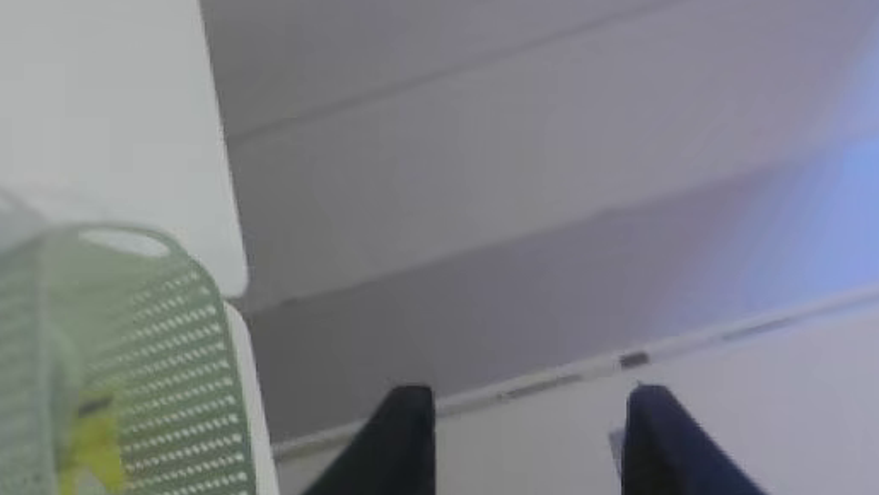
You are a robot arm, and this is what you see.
Does the TCP fall short of the basket at 140,442 after 0.7 metres along its heading?
=> Nope.
What's the sideways correction so the jaws line up with the basket at 140,442?
=> Close to 0.226 metres to the left.
